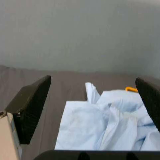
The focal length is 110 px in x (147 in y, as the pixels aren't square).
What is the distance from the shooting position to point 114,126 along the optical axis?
0.889 feet

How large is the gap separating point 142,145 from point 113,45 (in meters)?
0.46

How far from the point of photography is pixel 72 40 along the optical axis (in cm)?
59.5

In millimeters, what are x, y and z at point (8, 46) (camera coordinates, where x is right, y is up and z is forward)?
(-371, 128, 568)

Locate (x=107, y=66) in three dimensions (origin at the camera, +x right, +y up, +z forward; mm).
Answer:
(176, 62, 679)

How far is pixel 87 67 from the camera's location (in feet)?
2.17

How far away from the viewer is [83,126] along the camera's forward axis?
1.028ft

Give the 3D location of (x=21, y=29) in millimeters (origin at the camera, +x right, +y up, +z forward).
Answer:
(-290, 188, 548)

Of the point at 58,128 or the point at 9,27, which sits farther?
the point at 9,27

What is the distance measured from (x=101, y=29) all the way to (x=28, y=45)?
1.311ft

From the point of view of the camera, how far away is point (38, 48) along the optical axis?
0.59 meters

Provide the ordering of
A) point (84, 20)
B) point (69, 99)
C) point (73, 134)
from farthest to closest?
point (84, 20)
point (69, 99)
point (73, 134)

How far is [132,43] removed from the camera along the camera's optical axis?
2.113ft

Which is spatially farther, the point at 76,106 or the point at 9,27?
the point at 9,27

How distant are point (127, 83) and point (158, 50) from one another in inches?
12.94

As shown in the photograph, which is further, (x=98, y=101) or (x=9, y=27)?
(x=9, y=27)

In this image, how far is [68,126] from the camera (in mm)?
311

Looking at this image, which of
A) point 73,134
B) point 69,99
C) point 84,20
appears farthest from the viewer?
point 84,20

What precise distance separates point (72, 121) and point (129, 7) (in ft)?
1.79

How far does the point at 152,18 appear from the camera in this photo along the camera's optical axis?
605 mm

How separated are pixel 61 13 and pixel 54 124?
0.41m

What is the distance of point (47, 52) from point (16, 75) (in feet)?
0.58

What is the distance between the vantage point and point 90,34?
1.961ft
